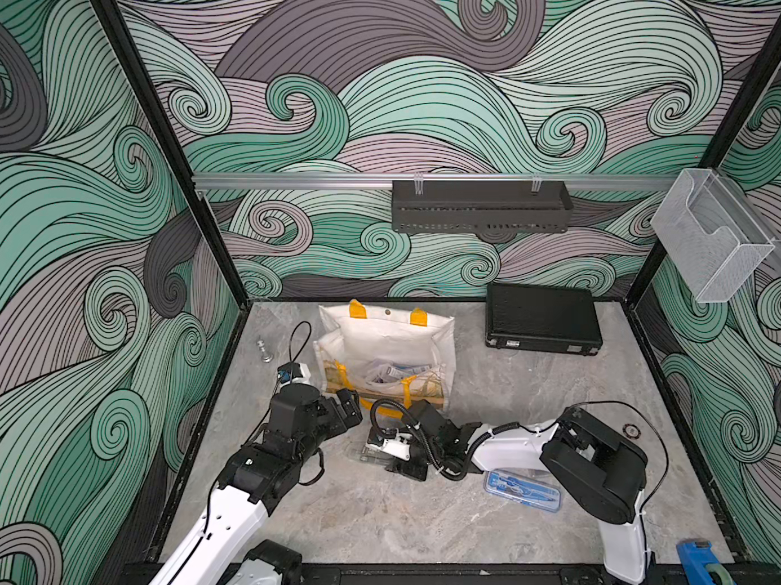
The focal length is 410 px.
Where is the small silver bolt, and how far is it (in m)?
(266, 358), 1.085 m
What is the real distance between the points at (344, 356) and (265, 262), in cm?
43.3
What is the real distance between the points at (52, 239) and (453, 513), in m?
0.845
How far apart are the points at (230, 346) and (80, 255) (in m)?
0.533
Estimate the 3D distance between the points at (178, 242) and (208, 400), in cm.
40.6
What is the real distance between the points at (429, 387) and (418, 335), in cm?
12.2
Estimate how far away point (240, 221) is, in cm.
108.1
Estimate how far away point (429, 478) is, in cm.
89.0
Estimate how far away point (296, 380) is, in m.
0.681
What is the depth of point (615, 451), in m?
0.524
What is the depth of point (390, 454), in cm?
81.0
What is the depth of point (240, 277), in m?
1.221
